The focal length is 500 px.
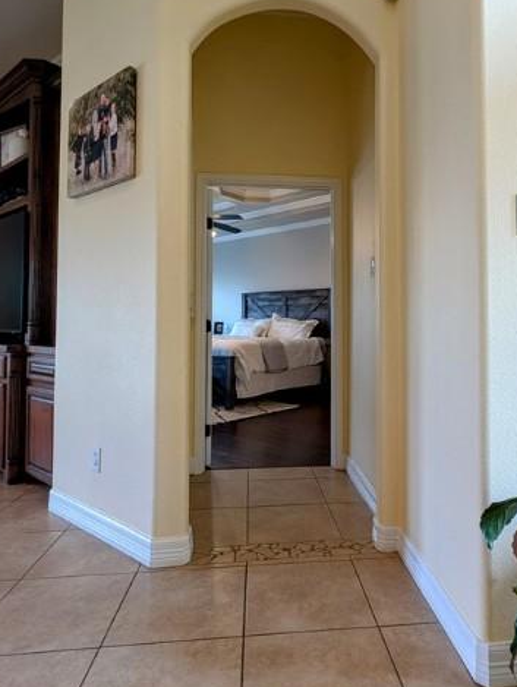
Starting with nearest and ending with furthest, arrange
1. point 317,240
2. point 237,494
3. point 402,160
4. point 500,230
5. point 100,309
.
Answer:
point 500,230 → point 402,160 → point 100,309 → point 237,494 → point 317,240

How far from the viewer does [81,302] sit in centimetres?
263

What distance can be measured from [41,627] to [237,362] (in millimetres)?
3968

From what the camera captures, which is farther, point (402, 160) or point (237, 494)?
point (237, 494)

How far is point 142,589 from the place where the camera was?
2.06m

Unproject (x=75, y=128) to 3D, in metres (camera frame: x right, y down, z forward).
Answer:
(-0.94, -1.13, 2.61)

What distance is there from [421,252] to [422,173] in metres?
0.31

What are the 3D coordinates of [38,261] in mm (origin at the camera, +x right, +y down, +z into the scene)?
(-1366, -531, 3245)

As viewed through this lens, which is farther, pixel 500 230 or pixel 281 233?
pixel 281 233

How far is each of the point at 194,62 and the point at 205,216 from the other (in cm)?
107

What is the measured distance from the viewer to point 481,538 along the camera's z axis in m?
1.45

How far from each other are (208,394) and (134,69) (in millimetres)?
2101

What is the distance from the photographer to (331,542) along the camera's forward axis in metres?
2.38

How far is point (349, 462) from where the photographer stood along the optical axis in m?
3.40

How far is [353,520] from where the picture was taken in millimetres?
2623

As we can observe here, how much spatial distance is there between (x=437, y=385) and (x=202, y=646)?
3.80 ft

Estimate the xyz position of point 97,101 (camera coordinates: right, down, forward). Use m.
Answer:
(-0.78, -1.19, 2.43)

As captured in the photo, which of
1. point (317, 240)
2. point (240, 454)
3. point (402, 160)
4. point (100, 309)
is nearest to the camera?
point (402, 160)

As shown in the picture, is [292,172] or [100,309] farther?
[292,172]

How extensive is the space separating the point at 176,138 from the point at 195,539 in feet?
6.08

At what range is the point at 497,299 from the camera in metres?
1.38

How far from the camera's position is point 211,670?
5.18 feet

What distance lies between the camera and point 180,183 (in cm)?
218
